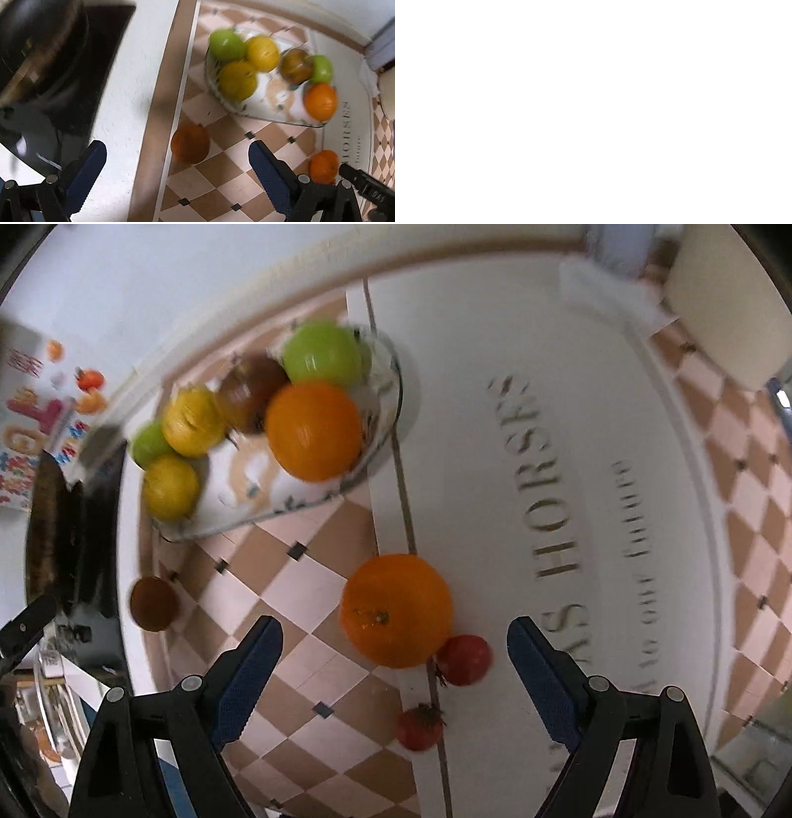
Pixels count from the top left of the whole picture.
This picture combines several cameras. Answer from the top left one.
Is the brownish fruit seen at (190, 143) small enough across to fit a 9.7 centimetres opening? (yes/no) yes
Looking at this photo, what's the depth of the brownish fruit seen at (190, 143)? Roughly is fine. 21 centimetres
